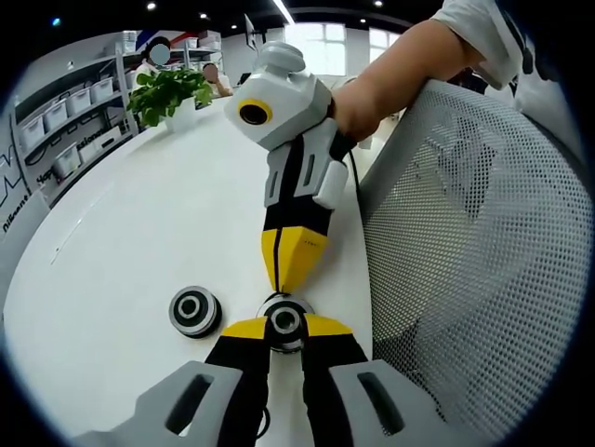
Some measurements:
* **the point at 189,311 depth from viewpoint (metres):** 0.127
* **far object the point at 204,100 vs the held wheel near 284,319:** point at 204,100
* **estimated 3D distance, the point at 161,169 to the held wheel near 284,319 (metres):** 0.431
